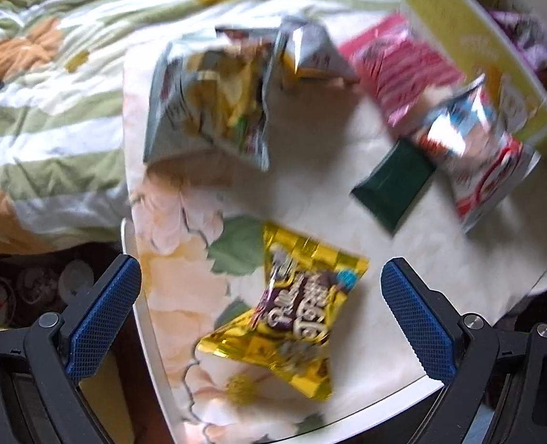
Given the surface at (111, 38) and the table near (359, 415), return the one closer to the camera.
The table near (359, 415).
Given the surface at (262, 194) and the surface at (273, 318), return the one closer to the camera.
The surface at (273, 318).
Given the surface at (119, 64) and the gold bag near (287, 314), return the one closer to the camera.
The gold bag near (287, 314).
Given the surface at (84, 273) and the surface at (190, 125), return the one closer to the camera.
The surface at (190, 125).
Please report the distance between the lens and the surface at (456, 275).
About 25.5 cm.
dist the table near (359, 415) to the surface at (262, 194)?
About 21.1 cm.
